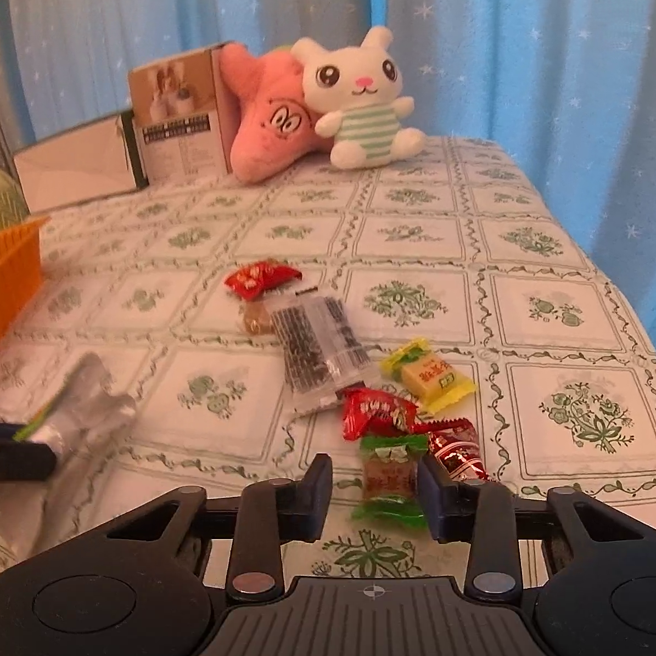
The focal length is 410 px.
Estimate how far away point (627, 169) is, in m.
0.556
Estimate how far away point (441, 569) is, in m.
0.148
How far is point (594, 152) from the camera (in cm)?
56.9
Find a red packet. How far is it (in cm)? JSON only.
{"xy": [259, 277], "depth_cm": 27.3}
